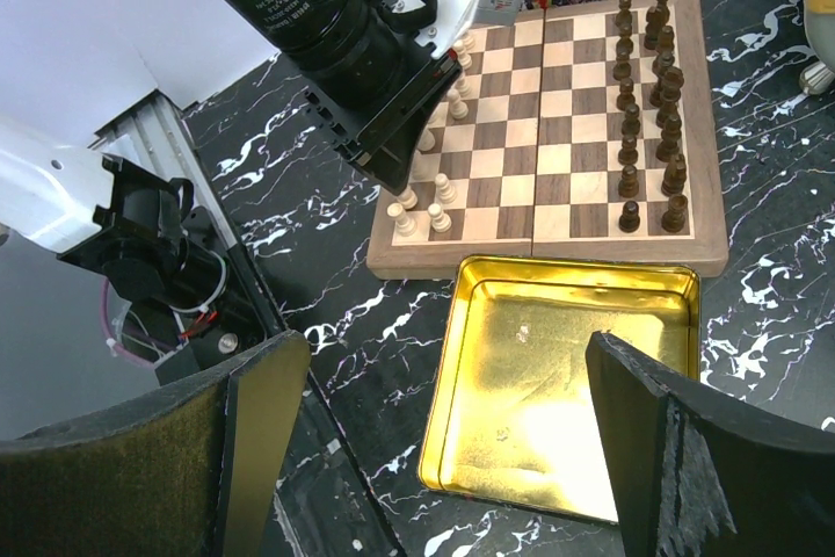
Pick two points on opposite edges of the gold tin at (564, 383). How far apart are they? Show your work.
Physical size ≈ 17.6 cm
Opposite edges: (542, 509), (587, 262)
Apparent size = √((587 - 542)² + (509 - 262)²) = 251 px
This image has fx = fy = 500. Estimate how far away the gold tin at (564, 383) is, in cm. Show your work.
Depth = focal length × physical size / apparent size = 500 × 17.6 / 251 = 35.1 cm
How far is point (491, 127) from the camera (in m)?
0.46
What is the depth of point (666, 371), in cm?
10.8
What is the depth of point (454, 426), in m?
0.38
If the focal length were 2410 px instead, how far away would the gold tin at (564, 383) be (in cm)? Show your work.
Depth = focal length × physical size / apparent size = 2410 × 17.6 / 251 = 169.0 cm
